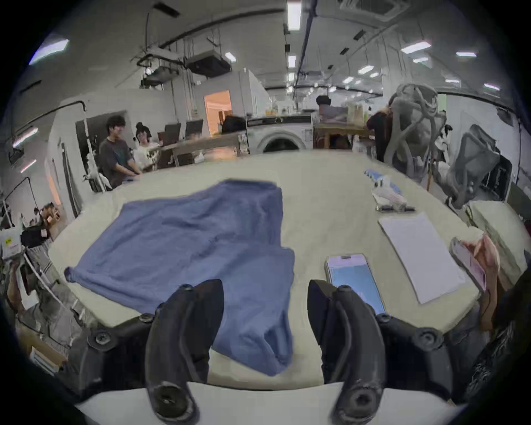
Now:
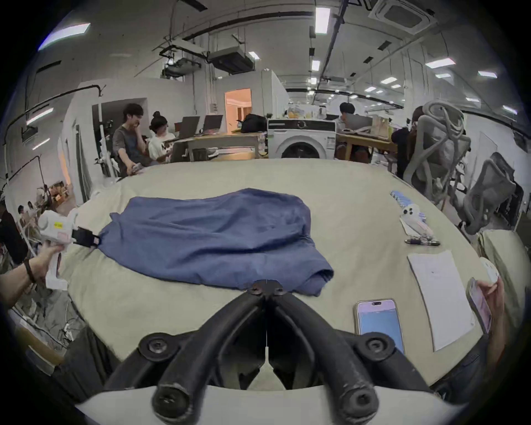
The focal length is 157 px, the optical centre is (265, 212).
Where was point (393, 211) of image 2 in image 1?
[366, 187]
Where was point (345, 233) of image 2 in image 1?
[316, 207]
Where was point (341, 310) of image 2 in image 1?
[314, 266]
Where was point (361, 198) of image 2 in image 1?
[334, 178]
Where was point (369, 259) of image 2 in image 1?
[339, 224]
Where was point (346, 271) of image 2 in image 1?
[316, 235]
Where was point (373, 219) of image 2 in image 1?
[344, 194]
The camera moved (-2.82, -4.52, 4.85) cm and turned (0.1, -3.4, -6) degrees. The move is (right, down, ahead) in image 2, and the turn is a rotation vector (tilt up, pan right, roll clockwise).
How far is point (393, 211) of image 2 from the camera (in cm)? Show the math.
Same point in image 1: (366, 187)
Lens distortion: too large to triangulate
Estimated depth ≈ 37.7 cm
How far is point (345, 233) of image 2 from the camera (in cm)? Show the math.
Same point in image 1: (316, 207)
Lens distortion: too large to triangulate
Estimated depth ≈ 31.8 cm
